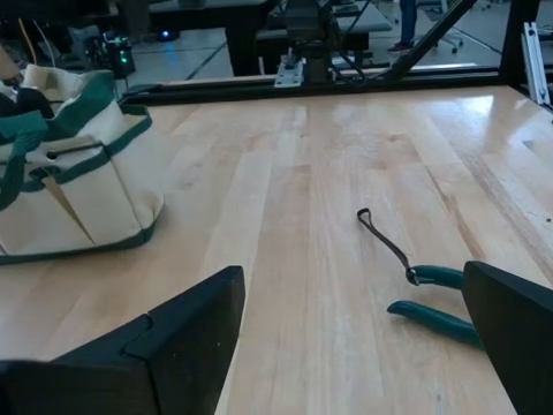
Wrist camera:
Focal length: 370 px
Query: Is the bag near (53, 180) found on the right side of the jaws from the camera's view? True or false?
Result: False.
Query: Would moving the gripper 10 inches in its pointing direction leave it still before the bag near (53, 180)? True or false?
Result: False.
